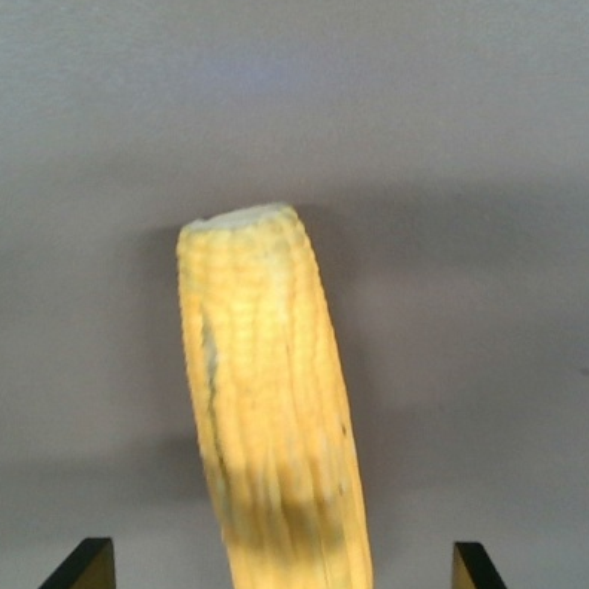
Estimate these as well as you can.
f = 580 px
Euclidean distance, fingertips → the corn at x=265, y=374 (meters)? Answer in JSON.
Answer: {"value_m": 0.052}
